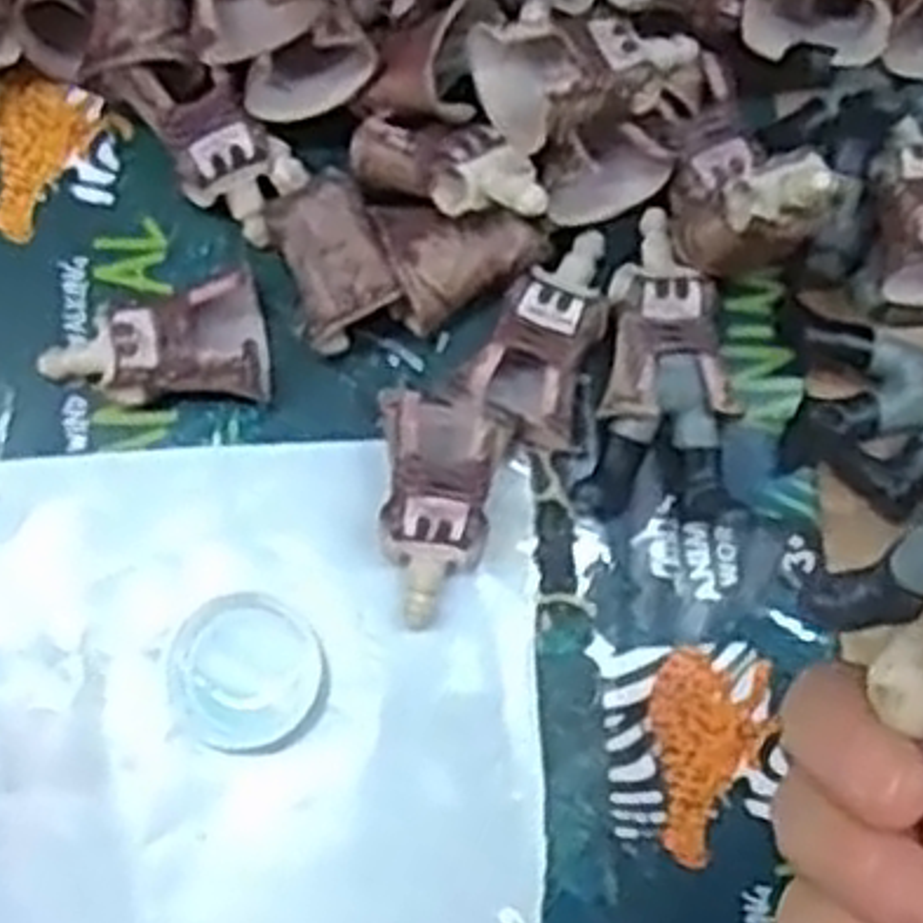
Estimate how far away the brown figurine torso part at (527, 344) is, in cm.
33.0
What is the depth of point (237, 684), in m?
0.32
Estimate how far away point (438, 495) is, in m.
0.32
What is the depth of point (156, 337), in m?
0.32
